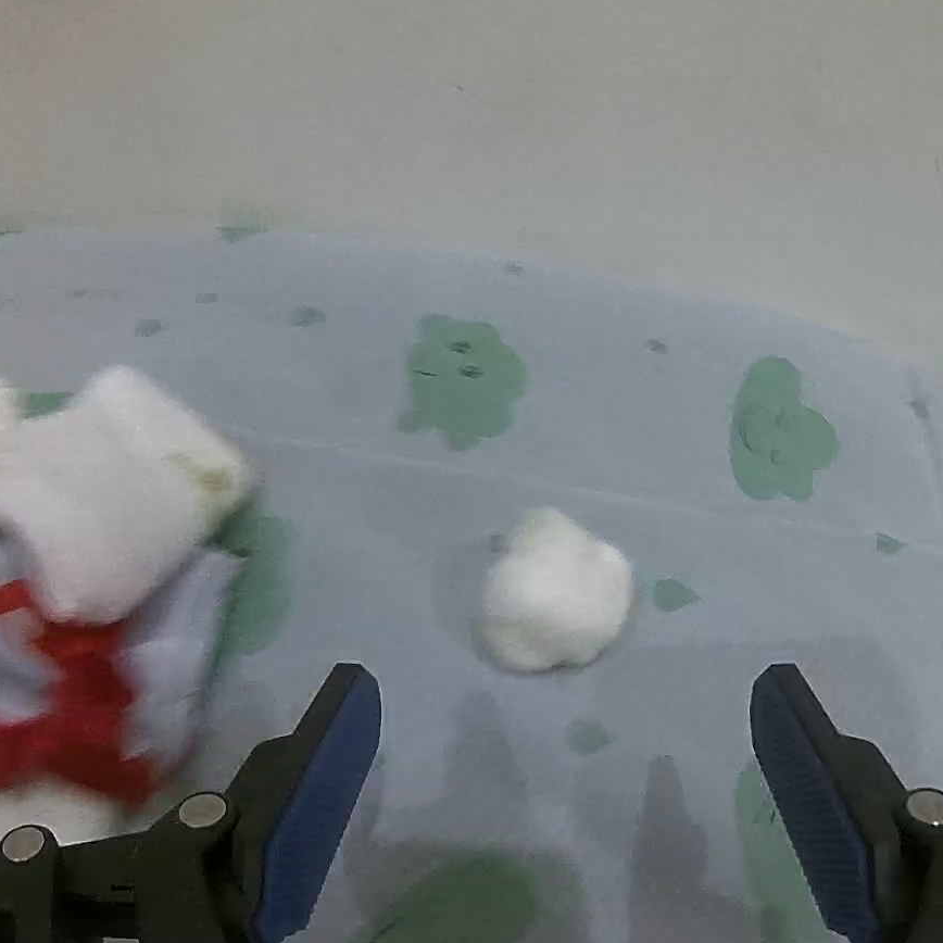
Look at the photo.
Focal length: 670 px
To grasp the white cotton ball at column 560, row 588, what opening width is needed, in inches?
roughly 1.6 in
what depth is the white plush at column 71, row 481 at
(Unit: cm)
roughly 12.7 cm
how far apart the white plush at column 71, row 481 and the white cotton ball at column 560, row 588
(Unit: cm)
roughly 12.7 cm
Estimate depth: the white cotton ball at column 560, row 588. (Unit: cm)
roughly 17.5 cm
